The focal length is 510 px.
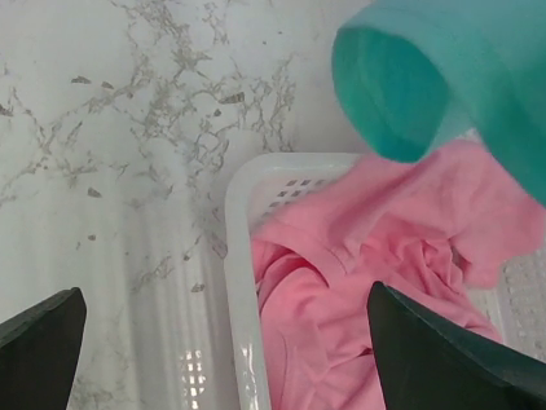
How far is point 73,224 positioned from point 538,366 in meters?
0.322

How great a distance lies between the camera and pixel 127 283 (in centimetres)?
35.5

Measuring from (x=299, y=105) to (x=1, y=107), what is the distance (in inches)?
9.80

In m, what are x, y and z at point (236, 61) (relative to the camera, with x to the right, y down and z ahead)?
(-0.033, -0.126, 0.454)

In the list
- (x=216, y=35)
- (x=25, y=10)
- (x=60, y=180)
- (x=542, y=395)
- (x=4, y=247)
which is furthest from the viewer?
(x=216, y=35)

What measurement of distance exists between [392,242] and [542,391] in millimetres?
342

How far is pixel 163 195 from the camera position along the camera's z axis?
1.271 feet

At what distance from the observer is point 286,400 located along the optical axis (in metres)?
0.323

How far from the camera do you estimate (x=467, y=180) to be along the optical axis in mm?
376

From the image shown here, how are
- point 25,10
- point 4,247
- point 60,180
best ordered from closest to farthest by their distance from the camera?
point 4,247 < point 60,180 < point 25,10

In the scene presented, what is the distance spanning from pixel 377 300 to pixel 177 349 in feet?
0.817

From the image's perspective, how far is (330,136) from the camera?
47.6 centimetres

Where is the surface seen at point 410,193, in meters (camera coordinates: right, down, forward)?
(0.094, -0.007, 0.358)

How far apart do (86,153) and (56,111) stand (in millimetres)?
38

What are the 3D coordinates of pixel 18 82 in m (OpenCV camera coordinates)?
(-0.187, -0.091, 0.363)

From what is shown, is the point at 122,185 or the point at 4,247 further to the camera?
the point at 122,185

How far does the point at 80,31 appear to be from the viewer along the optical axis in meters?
0.397

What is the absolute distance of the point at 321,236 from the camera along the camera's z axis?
0.368 metres

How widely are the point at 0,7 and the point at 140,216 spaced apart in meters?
0.191

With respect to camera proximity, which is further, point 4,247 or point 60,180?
point 60,180

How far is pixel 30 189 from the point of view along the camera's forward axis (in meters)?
0.345

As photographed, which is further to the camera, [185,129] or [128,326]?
[185,129]

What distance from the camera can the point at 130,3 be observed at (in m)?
0.425
